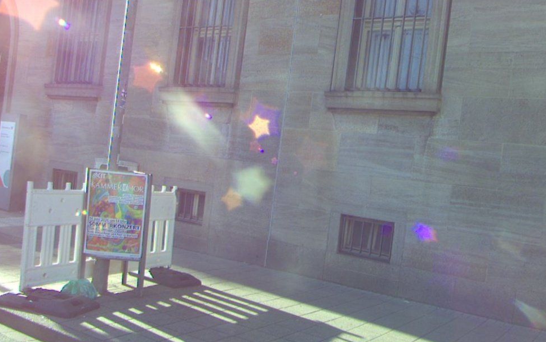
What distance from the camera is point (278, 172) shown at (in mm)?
8382

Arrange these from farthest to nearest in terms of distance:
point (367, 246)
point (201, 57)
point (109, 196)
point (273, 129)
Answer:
point (201, 57) > point (273, 129) > point (367, 246) > point (109, 196)

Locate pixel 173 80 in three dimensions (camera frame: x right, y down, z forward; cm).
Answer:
(-168, -148, 971)

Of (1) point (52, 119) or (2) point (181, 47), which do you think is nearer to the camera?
(2) point (181, 47)

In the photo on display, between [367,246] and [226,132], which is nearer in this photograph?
[367,246]

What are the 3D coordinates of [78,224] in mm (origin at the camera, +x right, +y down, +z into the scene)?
(-1995, 534, 5894)

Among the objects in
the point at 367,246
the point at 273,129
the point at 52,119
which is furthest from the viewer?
the point at 52,119

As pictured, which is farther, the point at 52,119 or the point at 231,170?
the point at 52,119

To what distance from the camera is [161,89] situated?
32.2ft

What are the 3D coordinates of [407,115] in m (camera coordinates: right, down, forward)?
(1.77, -0.70, 7.21)

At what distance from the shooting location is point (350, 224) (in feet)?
25.9

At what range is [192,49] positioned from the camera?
9881 mm

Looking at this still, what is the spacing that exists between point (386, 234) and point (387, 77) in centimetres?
207

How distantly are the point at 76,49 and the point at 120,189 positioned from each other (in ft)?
21.4

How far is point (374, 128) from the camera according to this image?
7.51 meters

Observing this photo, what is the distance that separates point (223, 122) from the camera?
9.11m

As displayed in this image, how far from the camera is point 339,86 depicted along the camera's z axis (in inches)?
309

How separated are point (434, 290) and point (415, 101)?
2328 millimetres

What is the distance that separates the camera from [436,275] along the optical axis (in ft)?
22.4

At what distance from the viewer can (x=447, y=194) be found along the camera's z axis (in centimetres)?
685

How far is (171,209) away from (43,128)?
605 centimetres

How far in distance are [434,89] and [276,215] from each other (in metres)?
2.92

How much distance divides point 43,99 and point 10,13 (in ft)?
7.65
